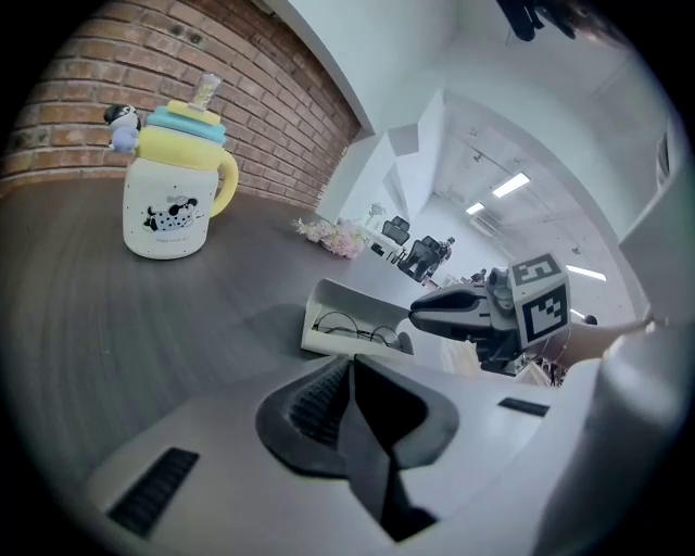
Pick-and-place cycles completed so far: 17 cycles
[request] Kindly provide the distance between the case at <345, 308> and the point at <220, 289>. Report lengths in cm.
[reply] 15.8
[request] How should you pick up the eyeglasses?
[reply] Gently, by the frame, avoiding the lenses.
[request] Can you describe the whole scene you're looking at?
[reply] I see a dark table against a brick wall, with a white and yellow cup decorated with a cartoon dog, some pink flowers and an open white case holding eyeglasses. Another gripper with a black-and-white marker cube on it is reaching in from the right. Behind it is a bright white room with office chairs and ceiling lights.
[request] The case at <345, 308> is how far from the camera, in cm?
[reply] 22.3
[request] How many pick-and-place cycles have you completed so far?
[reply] I have completed 17 cycles so far.
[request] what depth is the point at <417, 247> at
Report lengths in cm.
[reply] 270.6
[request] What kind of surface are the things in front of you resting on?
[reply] They are resting on a dark grey tabletop with a wood-like grain.
